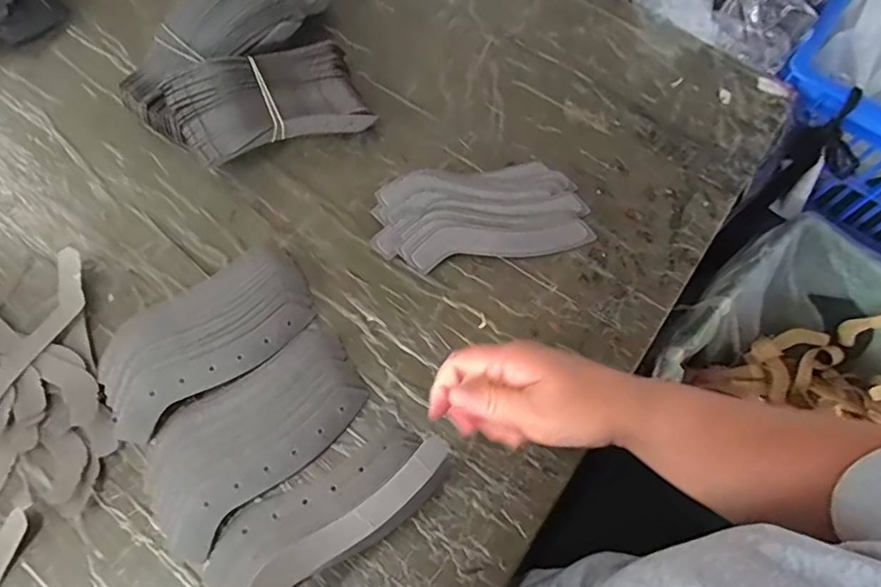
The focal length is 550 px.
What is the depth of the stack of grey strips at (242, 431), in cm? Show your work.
Edges: (154, 519), (341, 348)
Actual size ~ 19.0 cm
Size in the image = sqrt((341 - 154)**2 + (519 - 348)**2) = 253 px
Depth = focal length * actual size / size in the image = 550 * 19.0 / 253 = 41.3 cm
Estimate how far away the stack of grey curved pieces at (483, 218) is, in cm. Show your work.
Edges: (372, 242), (588, 207)
Actual size ~ 20.0 cm
Size in the image = sqrt((588 - 372)**2 + (242 - 207)**2) = 219 px
Depth = focal length * actual size / size in the image = 550 * 20.0 / 219 = 50.2 cm
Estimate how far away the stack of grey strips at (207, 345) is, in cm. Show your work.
Edges: (107, 403), (300, 271)
Actual size ~ 18.7 cm
Size in the image = sqrt((300 - 107)**2 + (403 - 271)**2) = 234 px
Depth = focal length * actual size / size in the image = 550 * 18.7 / 234 = 44.0 cm
